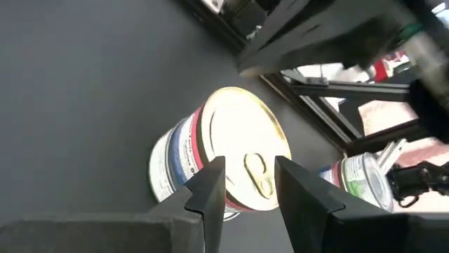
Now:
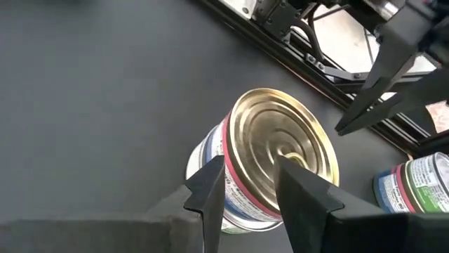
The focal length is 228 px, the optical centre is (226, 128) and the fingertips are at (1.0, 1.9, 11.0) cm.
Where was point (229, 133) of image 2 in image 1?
[200, 129]
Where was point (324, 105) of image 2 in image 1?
[281, 105]
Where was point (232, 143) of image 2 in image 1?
[203, 139]
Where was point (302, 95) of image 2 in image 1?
[262, 94]
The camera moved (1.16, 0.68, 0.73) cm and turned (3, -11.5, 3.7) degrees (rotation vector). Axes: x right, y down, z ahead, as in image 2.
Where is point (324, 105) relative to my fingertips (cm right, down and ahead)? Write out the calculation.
Match in image 1: (281, 105)
Lens distortion: small
Without the rotation = (281, 105) rotated by (-3, 11.5, -3.7) degrees = (331, 111)
Shift in x = 331 - 324 = 7 px, too small to triangulate
Estimated depth ~ 33.0 cm
Right of the camera = (x - centre x) * depth / focal length = (324 - 226) * 33.0 / 228 = 14.2 cm
Down from the camera = (y - centre y) * depth / focal length = (105 - 128) * 33.0 / 228 = -3.3 cm
Offset = (right, down, depth) - fingertips = (14.2, -3.3, 33.0) - (1.0, 1.9, 11.0) = (13.2, -5.2, 22.0) cm
If I closed now, would that point be between the fingertips? no
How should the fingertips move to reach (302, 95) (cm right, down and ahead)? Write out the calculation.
Match in image 1: (262, 94)
Lens distortion: small
Without the rotation = (262, 94) rotated by (-3, 11.5, -3.7) degrees = (309, 101)
Shift in x = 309 - 302 = 7 px, too small to triangulate
Estimated depth ~ 31.2 cm
Right of the camera = (x - centre x) * depth / focal length = (302 - 226) * 31.2 / 228 = 10.4 cm
Down from the camera = (y - centre y) * depth / focal length = (95 - 128) * 31.2 / 228 = -4.5 cm
Offset = (right, down, depth) - fingertips = (10.4, -4.5, 31.2) - (1.0, 1.9, 11.0) = (9.4, -6.4, 20.2) cm
If I closed now, would that point be between the fingertips? no
